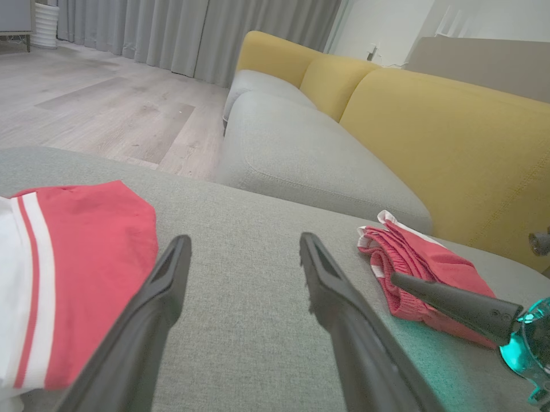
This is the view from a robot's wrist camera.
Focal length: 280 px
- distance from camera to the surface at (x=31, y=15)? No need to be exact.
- 7ft
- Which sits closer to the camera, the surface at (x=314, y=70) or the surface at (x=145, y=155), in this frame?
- the surface at (x=145, y=155)
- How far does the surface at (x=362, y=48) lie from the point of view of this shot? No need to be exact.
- 8ft
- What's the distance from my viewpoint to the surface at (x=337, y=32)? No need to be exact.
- 10ft
